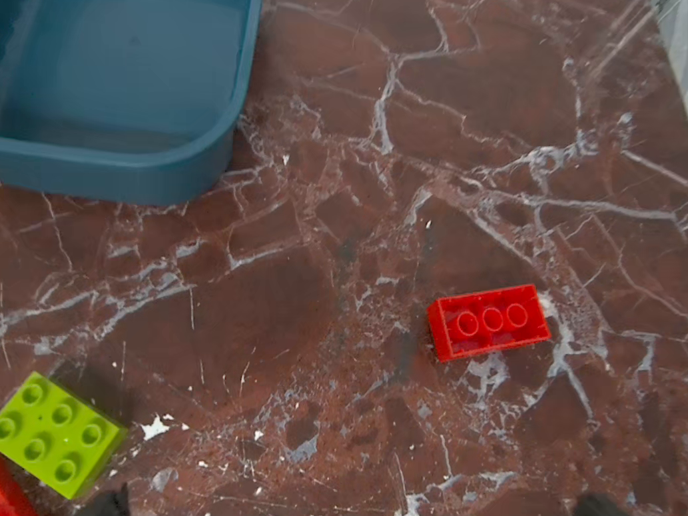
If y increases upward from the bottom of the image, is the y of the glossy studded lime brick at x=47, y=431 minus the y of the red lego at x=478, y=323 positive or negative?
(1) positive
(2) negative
(2) negative
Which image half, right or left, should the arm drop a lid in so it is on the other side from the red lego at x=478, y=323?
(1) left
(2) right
(1) left
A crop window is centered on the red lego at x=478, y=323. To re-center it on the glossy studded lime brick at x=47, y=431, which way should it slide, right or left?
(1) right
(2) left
(2) left
